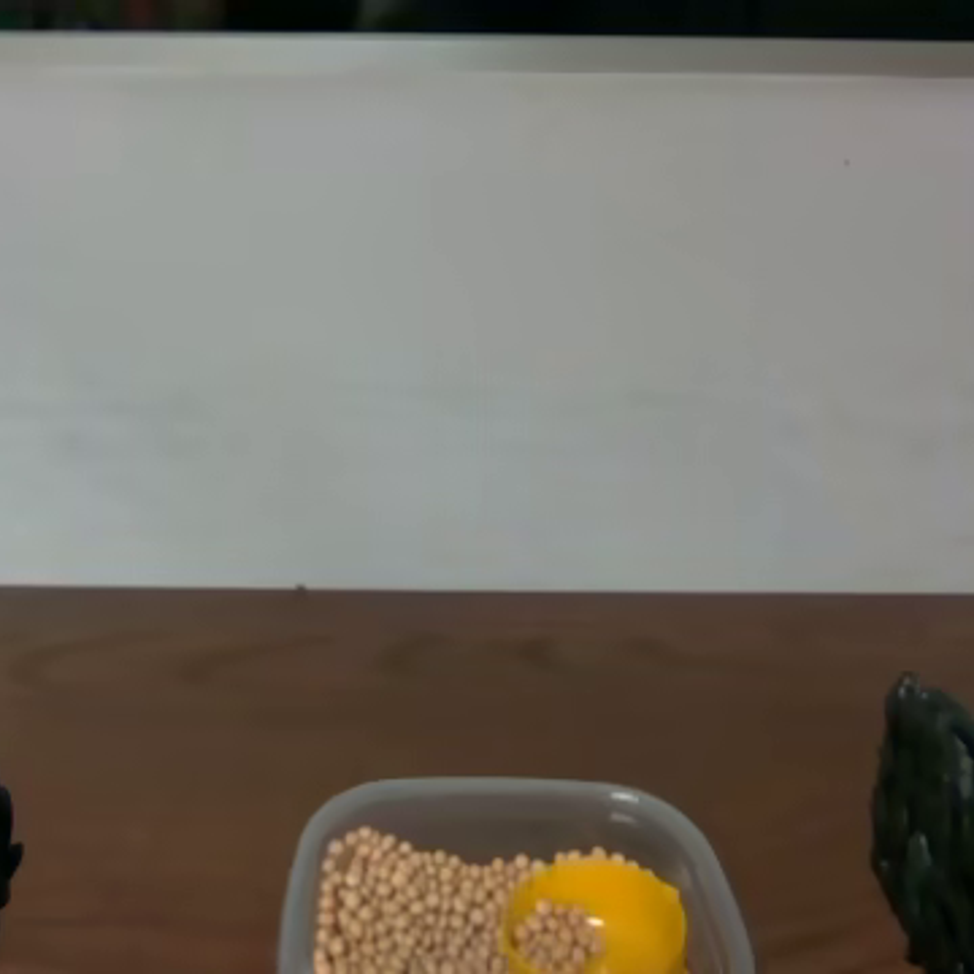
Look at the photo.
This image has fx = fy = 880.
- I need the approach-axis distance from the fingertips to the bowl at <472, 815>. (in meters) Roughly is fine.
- 0.20 meters.
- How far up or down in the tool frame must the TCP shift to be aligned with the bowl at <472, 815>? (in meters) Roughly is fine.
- Down 0.20 meters.
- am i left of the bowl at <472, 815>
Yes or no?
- Yes.
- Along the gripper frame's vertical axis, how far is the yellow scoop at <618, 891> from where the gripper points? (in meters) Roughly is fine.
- Down 0.21 meters.
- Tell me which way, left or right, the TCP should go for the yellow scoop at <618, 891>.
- Right.
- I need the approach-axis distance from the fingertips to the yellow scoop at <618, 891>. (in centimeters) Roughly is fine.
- 16 centimeters.
